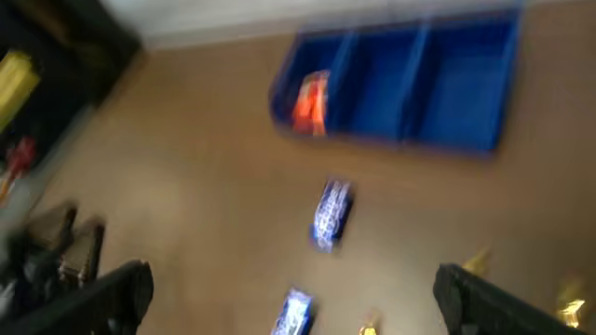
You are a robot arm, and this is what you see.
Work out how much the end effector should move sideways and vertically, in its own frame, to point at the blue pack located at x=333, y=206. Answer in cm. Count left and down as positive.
-4.3, 15.4

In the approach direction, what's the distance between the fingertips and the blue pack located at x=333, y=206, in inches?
10.0

